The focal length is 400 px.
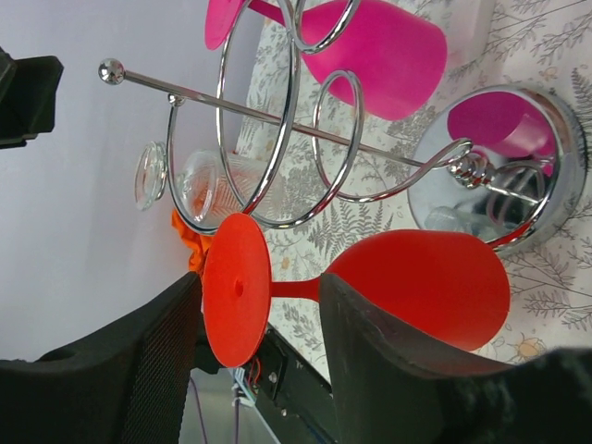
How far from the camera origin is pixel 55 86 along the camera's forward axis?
30.6 cm

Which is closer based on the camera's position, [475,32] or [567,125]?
[567,125]

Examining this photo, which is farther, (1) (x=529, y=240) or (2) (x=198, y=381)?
(2) (x=198, y=381)

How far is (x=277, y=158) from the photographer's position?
187 millimetres

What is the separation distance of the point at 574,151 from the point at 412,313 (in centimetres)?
18.9

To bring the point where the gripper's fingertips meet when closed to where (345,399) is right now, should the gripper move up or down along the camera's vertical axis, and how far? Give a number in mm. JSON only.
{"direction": "down", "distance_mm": 24}

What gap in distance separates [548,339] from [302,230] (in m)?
0.339

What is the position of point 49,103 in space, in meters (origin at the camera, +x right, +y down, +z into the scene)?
(-0.206, -0.099, 0.316)

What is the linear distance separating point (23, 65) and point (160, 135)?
0.506 m

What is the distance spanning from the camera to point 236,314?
0.192m

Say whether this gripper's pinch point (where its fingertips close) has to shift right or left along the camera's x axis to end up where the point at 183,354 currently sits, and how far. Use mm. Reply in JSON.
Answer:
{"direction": "left", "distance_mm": 18}

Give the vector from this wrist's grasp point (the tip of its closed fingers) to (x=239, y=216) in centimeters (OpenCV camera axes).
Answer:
(-1.5, -2.2, 4.7)

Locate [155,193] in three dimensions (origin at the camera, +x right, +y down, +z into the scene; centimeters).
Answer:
(-10.6, -2.1, 29.4)

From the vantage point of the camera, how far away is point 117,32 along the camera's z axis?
715mm

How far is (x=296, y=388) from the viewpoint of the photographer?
538 mm

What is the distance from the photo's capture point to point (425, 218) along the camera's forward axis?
1.267ft

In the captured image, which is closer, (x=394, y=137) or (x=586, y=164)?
(x=586, y=164)

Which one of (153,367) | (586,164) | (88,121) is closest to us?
(153,367)

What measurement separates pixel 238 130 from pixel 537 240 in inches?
25.86

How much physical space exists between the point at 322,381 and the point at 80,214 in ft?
1.846

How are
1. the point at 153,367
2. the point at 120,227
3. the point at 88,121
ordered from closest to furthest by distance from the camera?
the point at 153,367 < the point at 88,121 < the point at 120,227

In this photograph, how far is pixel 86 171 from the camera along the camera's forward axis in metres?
0.739

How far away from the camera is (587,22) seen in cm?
30.9

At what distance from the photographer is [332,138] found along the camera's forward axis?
0.284 metres

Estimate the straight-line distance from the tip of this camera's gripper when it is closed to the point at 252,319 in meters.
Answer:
0.038

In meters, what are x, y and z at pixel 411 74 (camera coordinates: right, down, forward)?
(0.085, -0.110, 0.306)

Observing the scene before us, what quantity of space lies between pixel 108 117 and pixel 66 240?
0.835 ft
